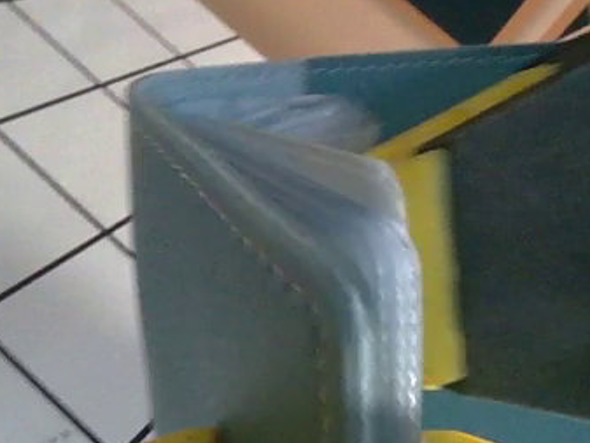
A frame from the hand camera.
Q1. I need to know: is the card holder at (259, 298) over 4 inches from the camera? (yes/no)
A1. no

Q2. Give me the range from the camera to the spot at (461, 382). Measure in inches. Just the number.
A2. 3.9

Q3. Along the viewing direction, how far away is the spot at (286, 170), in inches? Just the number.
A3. 3.2

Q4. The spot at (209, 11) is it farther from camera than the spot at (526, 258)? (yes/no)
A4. yes

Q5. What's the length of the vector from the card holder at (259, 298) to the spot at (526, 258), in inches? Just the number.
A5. 1.7

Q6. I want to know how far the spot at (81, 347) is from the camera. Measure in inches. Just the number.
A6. 14.1

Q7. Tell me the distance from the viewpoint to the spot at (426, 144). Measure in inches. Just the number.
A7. 3.8

